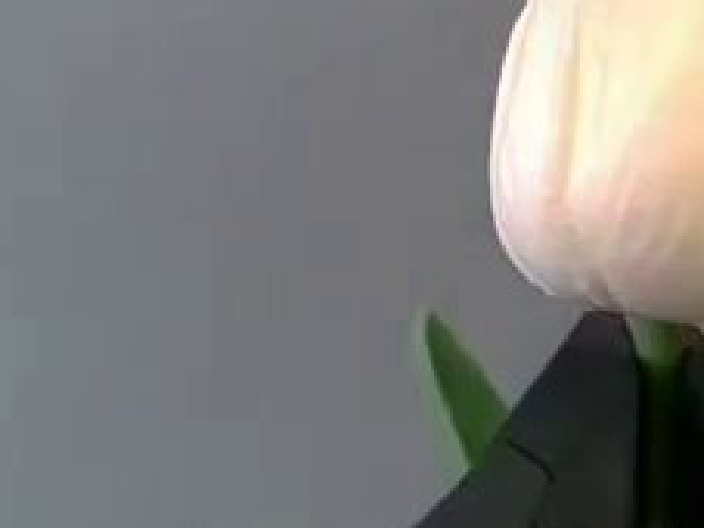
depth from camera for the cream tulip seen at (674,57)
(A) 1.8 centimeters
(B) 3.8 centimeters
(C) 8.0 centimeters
C

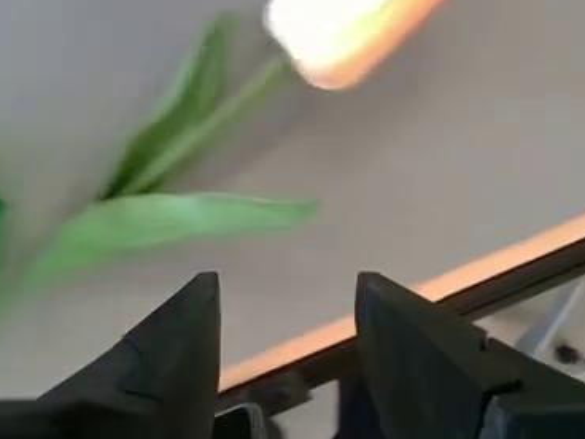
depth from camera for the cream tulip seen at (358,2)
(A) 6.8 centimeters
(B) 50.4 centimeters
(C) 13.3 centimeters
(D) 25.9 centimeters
C

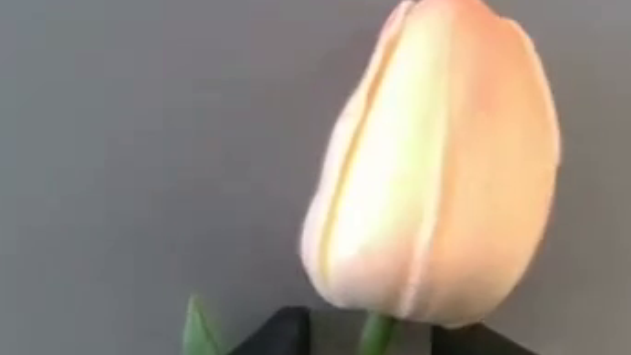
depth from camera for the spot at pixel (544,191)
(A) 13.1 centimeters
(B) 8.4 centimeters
B

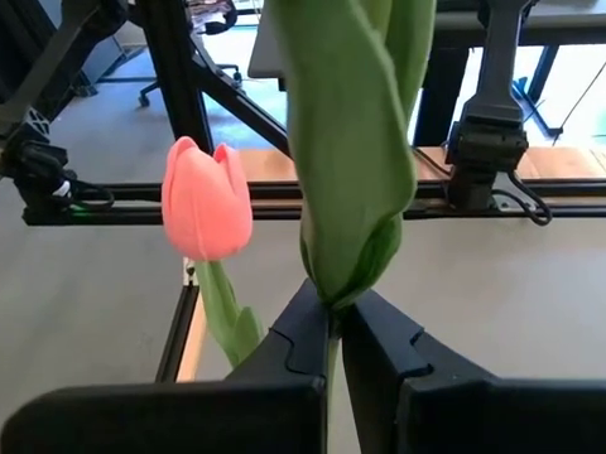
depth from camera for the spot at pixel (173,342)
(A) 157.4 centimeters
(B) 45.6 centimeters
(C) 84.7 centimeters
B

